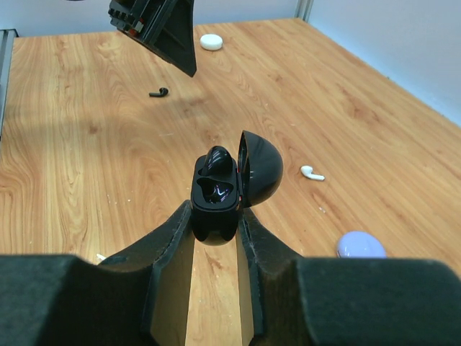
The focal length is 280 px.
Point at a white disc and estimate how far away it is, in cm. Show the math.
Pixel: (211, 42)
Endpoints: (199, 42), (222, 42)
Apparent size = 222 - 199 = 23 px
True size: about 5.0 cm
Depth = focal length * true size / apparent size = 280 * 5.0 / 23 = 60.9 cm
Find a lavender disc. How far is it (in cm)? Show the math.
Pixel: (360, 244)
Endpoints: (337, 244), (381, 244)
Apparent size = 381 - 337 = 44 px
True size: about 4.6 cm
Depth = focal length * true size / apparent size = 280 * 4.6 / 44 = 29.3 cm
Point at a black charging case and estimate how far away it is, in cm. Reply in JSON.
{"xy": [216, 199], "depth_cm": 11.7}
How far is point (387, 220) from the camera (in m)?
0.341
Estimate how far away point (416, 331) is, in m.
0.029
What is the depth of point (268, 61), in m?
0.597
